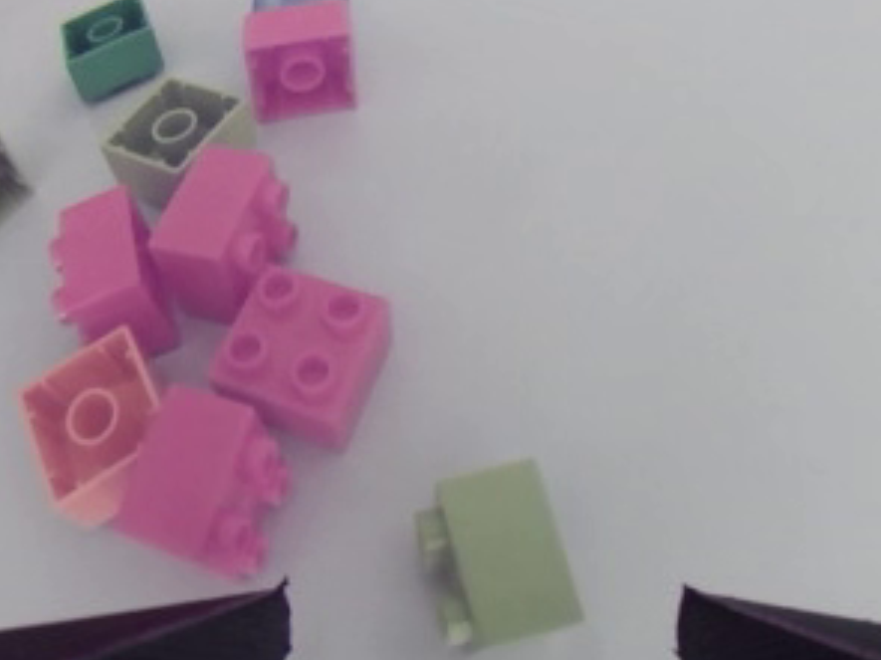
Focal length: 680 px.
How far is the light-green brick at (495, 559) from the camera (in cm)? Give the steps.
Real size ≈ 3.0 cm
Edge pixels: (470, 476), (518, 636)
Apparent size = √((518 - 470)² + (636 - 476)²) = 167 px
Depth = focal length · real size / apparent size = 680 · 3.0 / 167 = 12.2 cm
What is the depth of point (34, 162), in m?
0.17
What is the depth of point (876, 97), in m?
0.23
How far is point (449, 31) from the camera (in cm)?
20.8
